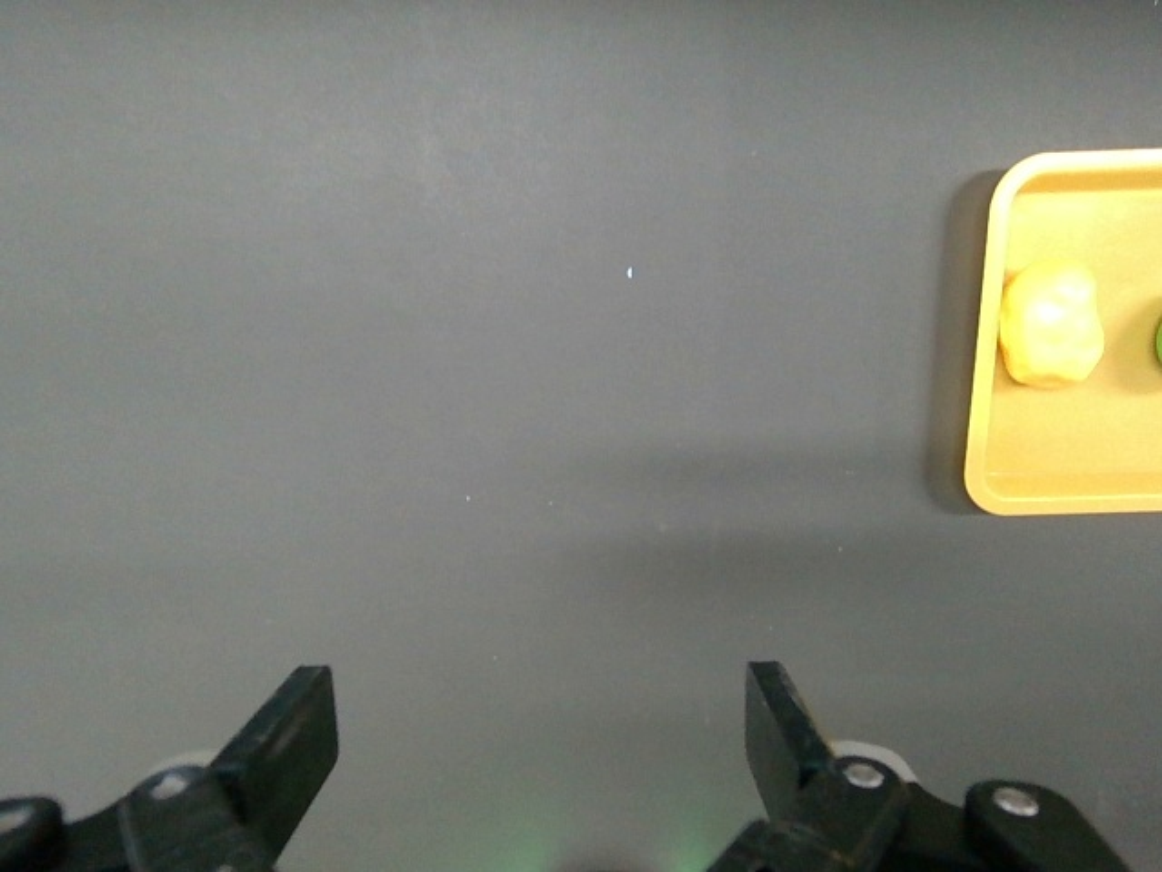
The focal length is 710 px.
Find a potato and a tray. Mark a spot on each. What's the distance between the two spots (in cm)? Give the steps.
Potato: pixel (1052, 327), depth ≈ 49.0 cm
Tray: pixel (1017, 476), depth ≈ 56.1 cm
Offset across the image ≈ 11.0 cm
Depth offset = 56.1 - 49.0 = 7.1 cm
Straight-line distance = √(offset across the image² + depth offset²) = √(11.0² + 7.1²) = 13.1 cm
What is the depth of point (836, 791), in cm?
10.3
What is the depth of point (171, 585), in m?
0.60
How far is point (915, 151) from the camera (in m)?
0.51
